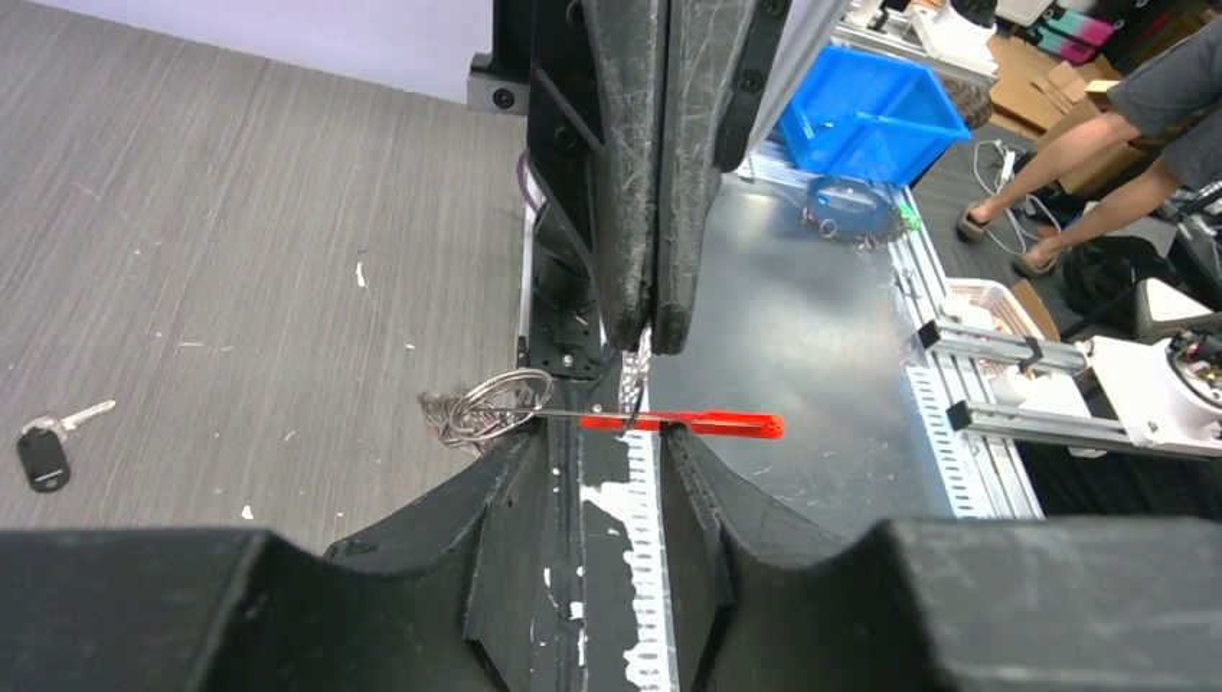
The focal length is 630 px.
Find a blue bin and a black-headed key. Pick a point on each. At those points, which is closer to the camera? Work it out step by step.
Blue bin: pixel (872, 123), depth ≈ 82.3 cm
Black-headed key: pixel (39, 443), depth ≈ 42.8 cm
Depths: 42.8 < 82.3
Closer to the camera: black-headed key
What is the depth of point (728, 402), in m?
0.633
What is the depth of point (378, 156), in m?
0.668
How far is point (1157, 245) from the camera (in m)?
2.509
